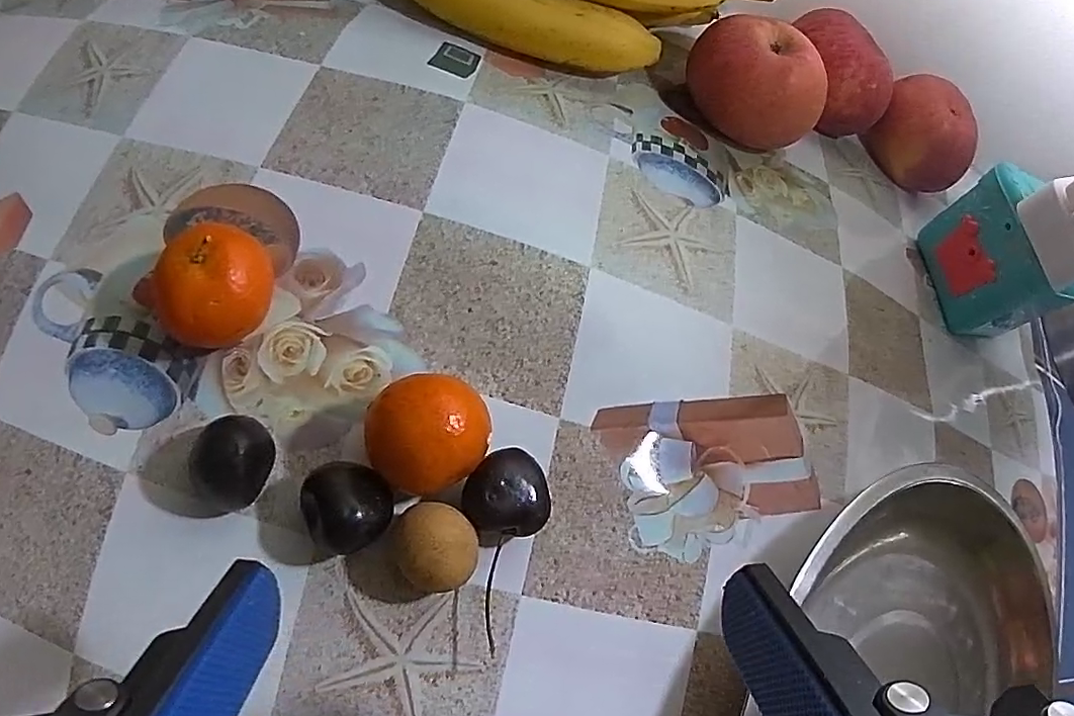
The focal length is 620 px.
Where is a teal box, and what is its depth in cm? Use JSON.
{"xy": [976, 249], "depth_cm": 26.2}
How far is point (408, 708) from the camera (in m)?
0.170
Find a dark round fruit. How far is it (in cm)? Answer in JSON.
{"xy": [346, 505], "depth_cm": 16.7}
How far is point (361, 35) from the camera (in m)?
0.249
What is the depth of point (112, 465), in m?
0.171
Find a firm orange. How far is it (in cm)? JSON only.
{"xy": [425, 423], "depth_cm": 16.8}
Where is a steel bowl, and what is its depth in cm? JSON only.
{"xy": [925, 573], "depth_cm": 23.1}
